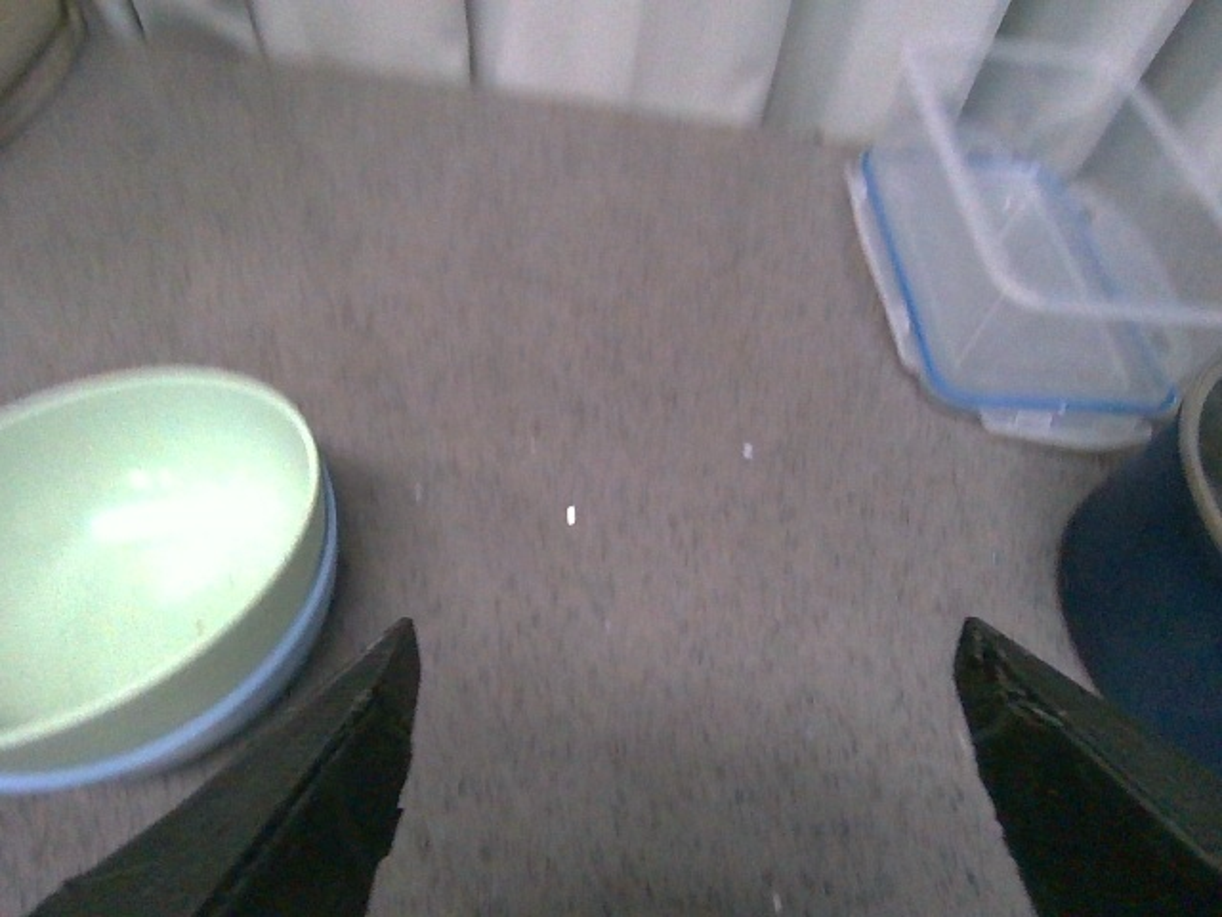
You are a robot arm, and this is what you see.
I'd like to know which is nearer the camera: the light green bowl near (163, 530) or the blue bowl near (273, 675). the blue bowl
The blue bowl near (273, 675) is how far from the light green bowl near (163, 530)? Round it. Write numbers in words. four inches
